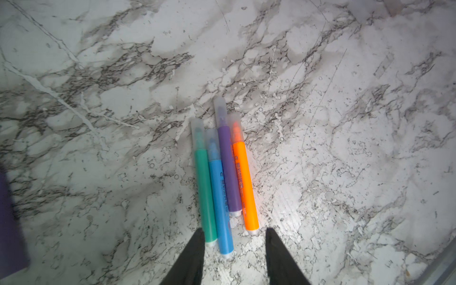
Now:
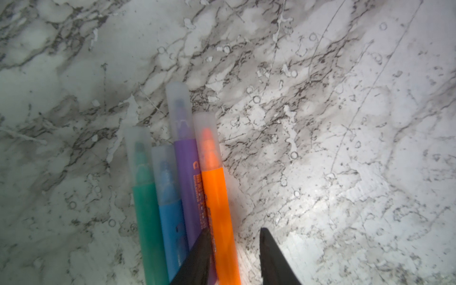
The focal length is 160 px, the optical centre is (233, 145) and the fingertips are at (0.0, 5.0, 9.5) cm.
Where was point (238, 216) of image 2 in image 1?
[252, 173]
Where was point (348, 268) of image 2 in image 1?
[316, 204]
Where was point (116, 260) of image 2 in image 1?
[177, 201]
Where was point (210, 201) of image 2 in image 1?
[239, 159]
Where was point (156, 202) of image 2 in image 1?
[207, 159]
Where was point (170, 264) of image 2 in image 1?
[217, 195]
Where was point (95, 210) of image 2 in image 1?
[166, 169]
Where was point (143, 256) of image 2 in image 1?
[197, 195]
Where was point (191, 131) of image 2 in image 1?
[227, 123]
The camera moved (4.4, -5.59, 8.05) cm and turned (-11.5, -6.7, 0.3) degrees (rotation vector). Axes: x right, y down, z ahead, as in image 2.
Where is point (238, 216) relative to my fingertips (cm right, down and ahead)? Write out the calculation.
Same point in image 1: (252, 173)
Lens distortion: small
With the camera's turn undone = (252, 173) rotated by (11.5, 6.7, -0.3) degrees = (271, 141)
Parallax in y = 141 − 216 = -75 px
Pixels from centre = 141 − 145 = -4 px
Depth = (focal length × move down − pixels from centre × move ahead) ÷ parallax = (160 × (-5.59) − (-4) × 8.05) ÷ (-75) = (-894.4 − (-32.2)) ÷ (-75) = -862.2 ÷ (-75) = 11.5 cm
Right of the camera ≈ 0.4 cm
Down from the camera ≈ 4.8 cm
Offset = (right, down, depth) − fingertips = (0.4, 4.8, 11.5) − (0.0, 5.0, 9.5) = (0.4, -0.2, 2.0) cm
If I closed now, would that point be between the fingertips? no
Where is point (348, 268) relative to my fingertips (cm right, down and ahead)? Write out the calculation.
Same point in image 1: (316, 204)
Lens distortion: small
With the camera's turn undone = (316, 204) rotated by (11.5, 6.7, -0.3) degrees = (336, 172)
Parallax in y = 172 − 268 = -96 px
Pixels from centre = 172 − 145 = 27 px
Depth = (focal length × move down − pixels from centre × move ahead) ÷ parallax = (160 × (-5.59) − 27 × 8.05) ÷ (-96) = (-894.4 − 217.35) ÷ (-96) = -1111.75 ÷ (-96) = 11.6 cm
Right of the camera ≈ 8.4 cm
Down from the camera ≈ 8.5 cm
Offset = (right, down, depth) − fingertips = (8.4, 8.5, 11.6) − (0.0, 5.0, 9.5) = (8.4, 3.5, 2.1) cm
If I closed now, would that point be between the fingertips? no
